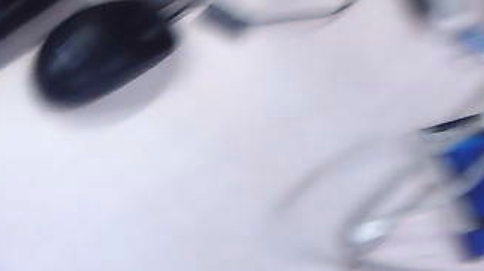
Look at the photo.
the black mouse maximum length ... 100mm.
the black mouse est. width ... 61mm.
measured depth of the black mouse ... 470mm.
